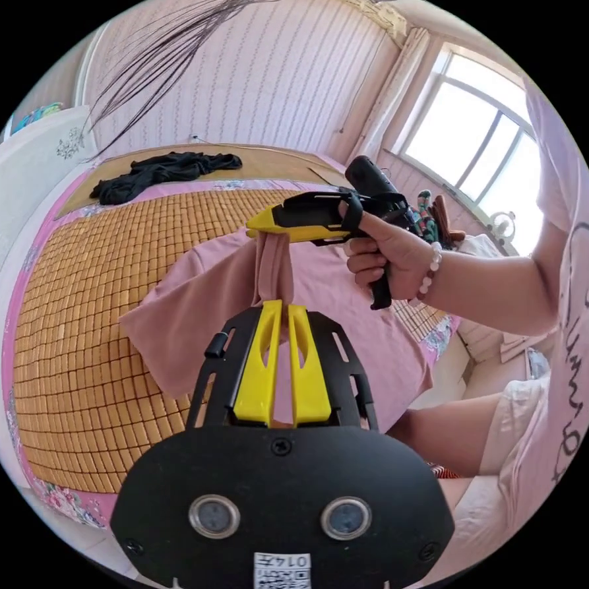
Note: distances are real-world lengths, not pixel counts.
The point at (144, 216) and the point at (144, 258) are 8.1 inches apart.
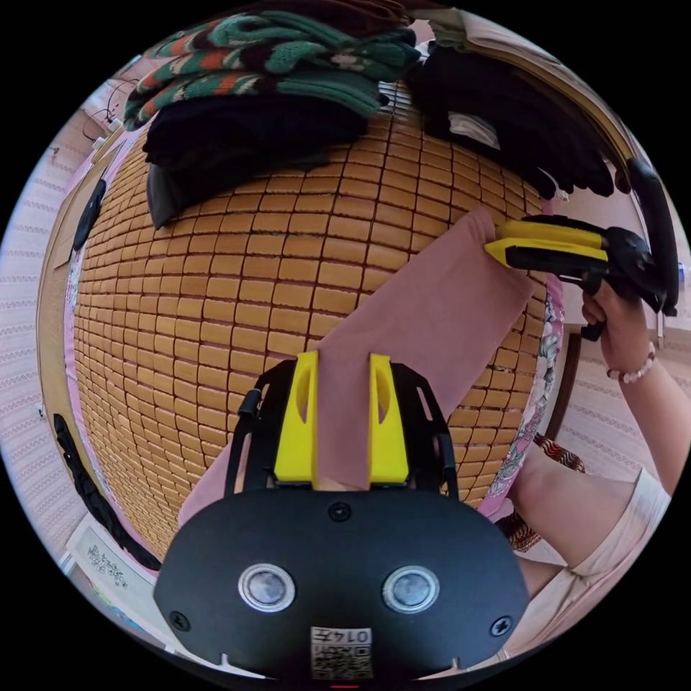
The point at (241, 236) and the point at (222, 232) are 1.1 inches apart.
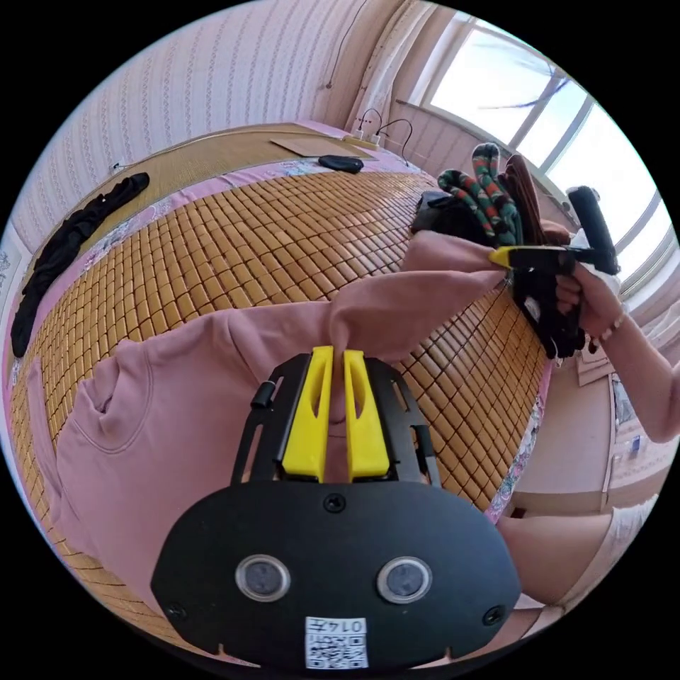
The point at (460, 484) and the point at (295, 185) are 27.5 inches apart.
